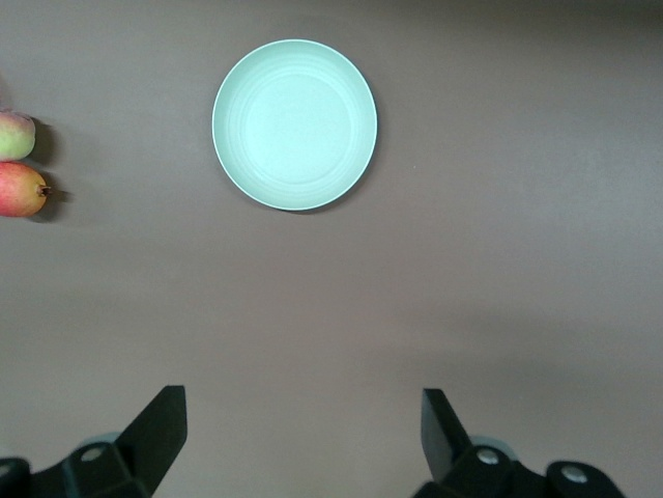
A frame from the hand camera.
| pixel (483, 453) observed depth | 10 cm |
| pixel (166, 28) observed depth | 57 cm |
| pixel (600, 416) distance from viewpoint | 60 cm |
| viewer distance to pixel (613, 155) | 55 cm |
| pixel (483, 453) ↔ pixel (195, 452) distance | 66 cm |
